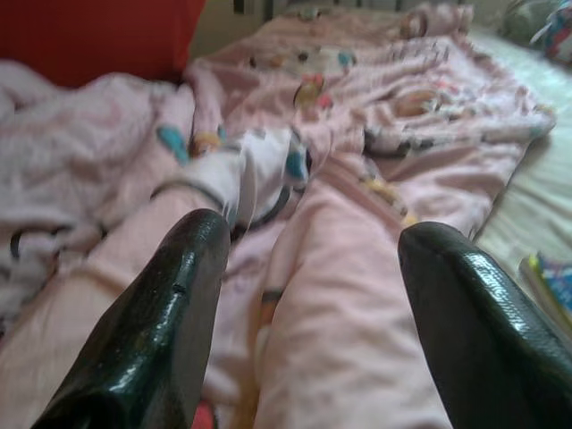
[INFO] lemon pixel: Not in the image
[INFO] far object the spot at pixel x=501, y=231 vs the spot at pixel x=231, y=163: spot at pixel x=501, y=231
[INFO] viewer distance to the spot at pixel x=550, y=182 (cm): 49.7
